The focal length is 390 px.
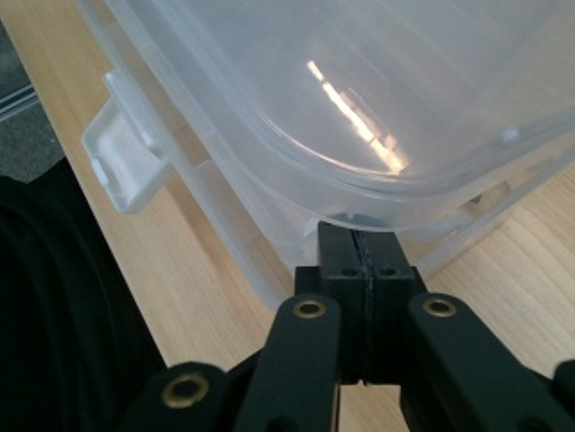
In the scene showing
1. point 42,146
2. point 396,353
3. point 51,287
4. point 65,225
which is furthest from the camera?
point 42,146

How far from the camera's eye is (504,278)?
0.793 ft

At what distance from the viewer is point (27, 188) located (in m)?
0.382

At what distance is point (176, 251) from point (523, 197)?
9.68 inches

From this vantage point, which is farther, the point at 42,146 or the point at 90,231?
the point at 42,146

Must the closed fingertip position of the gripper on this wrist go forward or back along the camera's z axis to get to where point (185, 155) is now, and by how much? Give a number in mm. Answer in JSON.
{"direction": "forward", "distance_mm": 87}

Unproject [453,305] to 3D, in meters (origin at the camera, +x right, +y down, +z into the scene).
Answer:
(0.030, 0.016, 0.069)

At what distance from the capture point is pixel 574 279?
0.234 m

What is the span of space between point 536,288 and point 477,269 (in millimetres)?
38

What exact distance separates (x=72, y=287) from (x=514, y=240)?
311mm

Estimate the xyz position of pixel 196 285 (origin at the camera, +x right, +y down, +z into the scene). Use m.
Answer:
(-0.062, 0.048, 0.275)

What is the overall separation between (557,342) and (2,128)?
151.9 centimetres

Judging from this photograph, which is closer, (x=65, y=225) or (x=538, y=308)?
(x=538, y=308)

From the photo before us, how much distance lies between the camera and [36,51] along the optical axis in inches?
15.76

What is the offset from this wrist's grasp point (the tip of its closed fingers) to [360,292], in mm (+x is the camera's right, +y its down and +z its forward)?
(-3, 9, -32)

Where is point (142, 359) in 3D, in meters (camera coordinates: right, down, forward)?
(-0.101, 0.100, 0.282)

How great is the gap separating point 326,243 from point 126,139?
0.192m

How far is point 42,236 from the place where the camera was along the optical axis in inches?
12.33

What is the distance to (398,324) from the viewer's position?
7.8cm

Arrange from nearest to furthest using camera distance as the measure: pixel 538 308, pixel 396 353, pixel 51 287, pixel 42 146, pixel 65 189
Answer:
pixel 396 353
pixel 538 308
pixel 51 287
pixel 65 189
pixel 42 146

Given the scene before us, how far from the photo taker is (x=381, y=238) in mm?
102

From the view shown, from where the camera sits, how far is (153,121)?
208 mm

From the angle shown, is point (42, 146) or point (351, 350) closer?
point (351, 350)

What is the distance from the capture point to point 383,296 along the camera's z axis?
78mm

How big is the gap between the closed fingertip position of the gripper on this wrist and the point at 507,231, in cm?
19.3

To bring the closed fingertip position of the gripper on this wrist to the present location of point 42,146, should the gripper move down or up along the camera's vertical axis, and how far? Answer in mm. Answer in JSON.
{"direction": "up", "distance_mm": 212}
